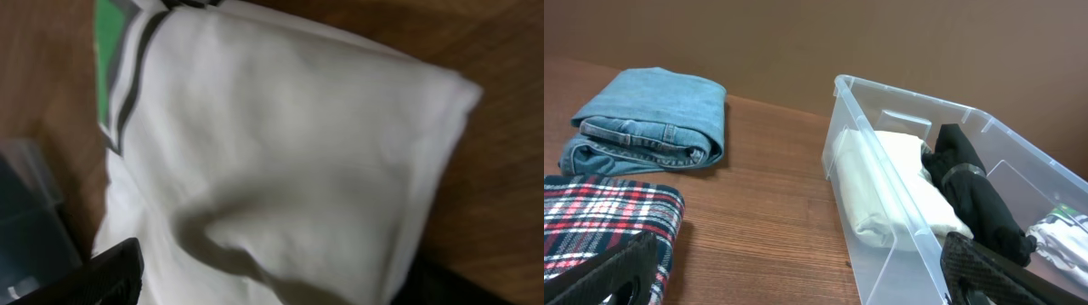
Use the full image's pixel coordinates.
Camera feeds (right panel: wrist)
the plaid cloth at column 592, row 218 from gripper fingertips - 20.6 cm
